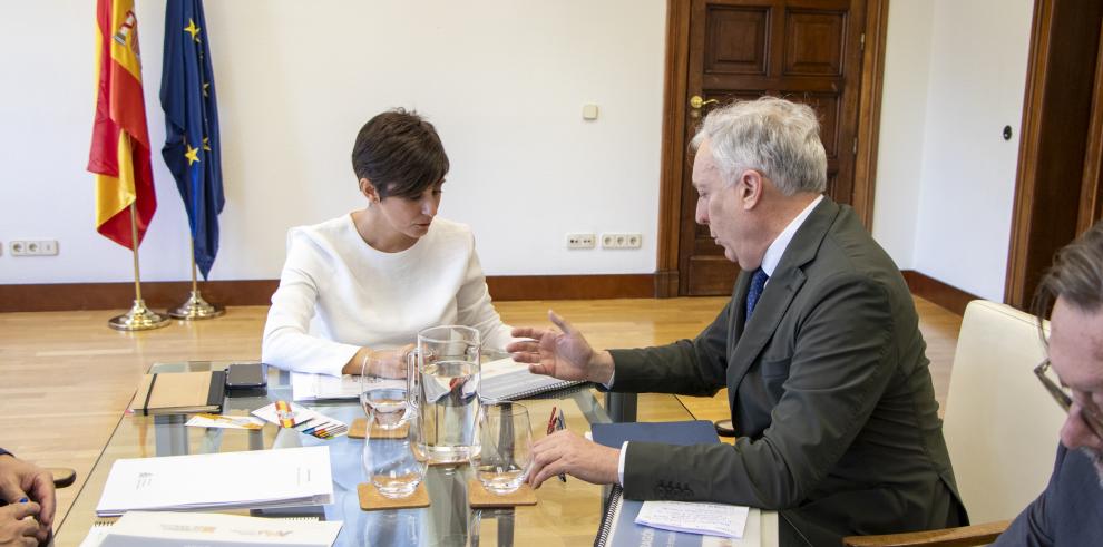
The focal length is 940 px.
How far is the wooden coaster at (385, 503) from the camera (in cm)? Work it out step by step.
Endpoints: (357, 497), (428, 493)
Actual span ≈ 10.1 cm
Apparent span = sqrt((428 - 357)^2 + (497 - 493)^2) = 71 px
Distance = focal length * actual span / apparent span = 940 * 10.1 / 71 = 133.7 cm
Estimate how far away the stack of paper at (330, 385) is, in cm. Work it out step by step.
Endpoints: (291, 387), (361, 387)
Actual span ≈ 13.7 cm
Apparent span = 361 - 291 = 70 px
Distance = focal length * actual span / apparent span = 940 * 13.7 / 70 = 184.0 cm
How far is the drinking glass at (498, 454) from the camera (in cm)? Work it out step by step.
Endpoints: (513, 403), (494, 493)
Actual span ≈ 13.6 cm
Apparent span = sqrt((513 - 494)^2 + (493 - 403)^2) = 92 px
Distance = focal length * actual span / apparent span = 940 * 13.6 / 92 = 139.0 cm
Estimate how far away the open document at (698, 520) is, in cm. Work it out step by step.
Endpoints: (638, 512), (746, 523)
Actual span ≈ 14.7 cm
Apparent span = sqrt((746 - 638)^2 + (523 - 512)^2) = 109 px
Distance = focal length * actual span / apparent span = 940 * 14.7 / 109 = 126.8 cm
